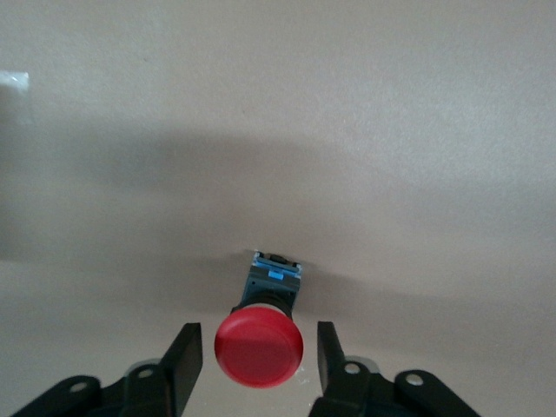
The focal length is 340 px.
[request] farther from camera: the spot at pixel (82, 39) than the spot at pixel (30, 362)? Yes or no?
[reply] No.
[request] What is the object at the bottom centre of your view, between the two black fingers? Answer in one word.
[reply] Button
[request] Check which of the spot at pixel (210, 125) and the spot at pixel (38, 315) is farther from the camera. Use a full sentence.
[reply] As for the spot at pixel (210, 125) and the spot at pixel (38, 315), the farther away is the spot at pixel (38, 315).
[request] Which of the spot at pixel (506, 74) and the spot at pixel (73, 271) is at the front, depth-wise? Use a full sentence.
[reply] Of the spot at pixel (506, 74) and the spot at pixel (73, 271), the camera is closer to the spot at pixel (506, 74).
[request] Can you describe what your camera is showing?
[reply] A push button with a round red cap and a dark body with blue parts lies on a plain pale surface between two black gripper fingers, with a small shiny clear piece at the left edge.
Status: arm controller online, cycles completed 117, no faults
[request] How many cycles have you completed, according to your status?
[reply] I've completed 117 cycles.
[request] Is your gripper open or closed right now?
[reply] It's open.
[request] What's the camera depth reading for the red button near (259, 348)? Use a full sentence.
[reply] The image puts the red button near (259, 348) at a depth of 14.2 centimetres.
